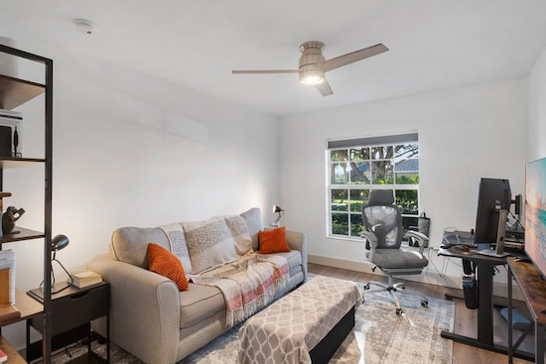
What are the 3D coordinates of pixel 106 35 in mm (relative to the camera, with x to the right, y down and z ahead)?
(-1303, -1148, 2170)

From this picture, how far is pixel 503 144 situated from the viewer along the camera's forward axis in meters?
3.38

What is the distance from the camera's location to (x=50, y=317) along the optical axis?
4.61 feet

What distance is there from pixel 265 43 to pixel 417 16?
1.12 m

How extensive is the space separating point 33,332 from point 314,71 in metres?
3.06

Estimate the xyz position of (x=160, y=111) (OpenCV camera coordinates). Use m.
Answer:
(-1.27, -0.79, 3.12)

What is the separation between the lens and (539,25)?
7.09 feet

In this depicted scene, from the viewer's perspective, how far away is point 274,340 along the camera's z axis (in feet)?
5.70

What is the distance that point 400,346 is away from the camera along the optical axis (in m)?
2.30

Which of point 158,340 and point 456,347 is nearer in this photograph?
point 158,340

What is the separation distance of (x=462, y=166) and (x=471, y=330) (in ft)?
6.40

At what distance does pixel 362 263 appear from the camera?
424 cm

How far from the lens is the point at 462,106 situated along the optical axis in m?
3.59

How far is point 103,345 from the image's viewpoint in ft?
7.67

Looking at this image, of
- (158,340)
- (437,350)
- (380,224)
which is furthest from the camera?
(380,224)

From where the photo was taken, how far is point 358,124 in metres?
4.30

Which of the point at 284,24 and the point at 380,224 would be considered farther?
the point at 380,224

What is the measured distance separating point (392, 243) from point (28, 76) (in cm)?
396

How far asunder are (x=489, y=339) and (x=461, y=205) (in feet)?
5.72

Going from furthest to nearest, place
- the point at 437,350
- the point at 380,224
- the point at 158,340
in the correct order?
the point at 380,224, the point at 437,350, the point at 158,340

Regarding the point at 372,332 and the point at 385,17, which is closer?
the point at 385,17

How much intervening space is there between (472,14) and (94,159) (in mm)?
3210

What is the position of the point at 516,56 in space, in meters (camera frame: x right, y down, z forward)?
(2.28, -1.18, 2.71)
